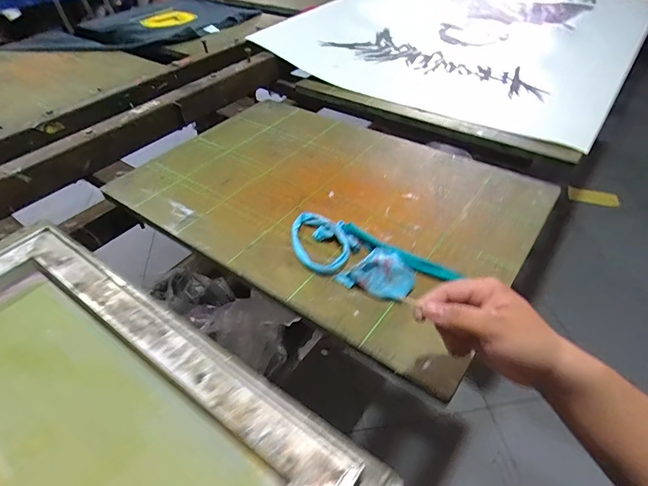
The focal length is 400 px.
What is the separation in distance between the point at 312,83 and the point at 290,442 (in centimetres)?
79.4

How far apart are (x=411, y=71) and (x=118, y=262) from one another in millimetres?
1029

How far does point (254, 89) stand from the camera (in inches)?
39.47

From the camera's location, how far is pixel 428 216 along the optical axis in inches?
21.72

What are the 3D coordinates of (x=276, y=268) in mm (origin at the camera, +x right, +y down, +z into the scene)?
(-59, 32, 498)

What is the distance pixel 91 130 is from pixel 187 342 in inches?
19.10

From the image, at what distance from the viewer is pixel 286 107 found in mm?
819

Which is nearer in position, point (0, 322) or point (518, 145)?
point (0, 322)

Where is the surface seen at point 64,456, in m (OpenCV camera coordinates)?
(-0.223, 0.184, 0.346)

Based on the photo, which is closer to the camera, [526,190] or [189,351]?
[189,351]

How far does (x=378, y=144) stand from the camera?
690 millimetres

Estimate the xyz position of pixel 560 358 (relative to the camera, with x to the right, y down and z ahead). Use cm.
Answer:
(17.0, 8.3, 28.9)

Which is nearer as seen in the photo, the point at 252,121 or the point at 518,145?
the point at 518,145

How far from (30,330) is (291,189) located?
0.373 m

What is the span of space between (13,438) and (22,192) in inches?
15.96

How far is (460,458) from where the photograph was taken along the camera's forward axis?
1.178 m

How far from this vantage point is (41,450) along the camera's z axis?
1.143 ft

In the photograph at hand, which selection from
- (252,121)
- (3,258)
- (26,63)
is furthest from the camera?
(26,63)

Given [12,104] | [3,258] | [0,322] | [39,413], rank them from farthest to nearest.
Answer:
1. [12,104]
2. [3,258]
3. [0,322]
4. [39,413]

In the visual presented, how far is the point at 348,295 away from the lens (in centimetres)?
46.7

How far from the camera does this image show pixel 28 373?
392mm

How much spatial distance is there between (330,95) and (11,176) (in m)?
0.600

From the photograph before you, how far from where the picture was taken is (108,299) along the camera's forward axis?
42.4 centimetres
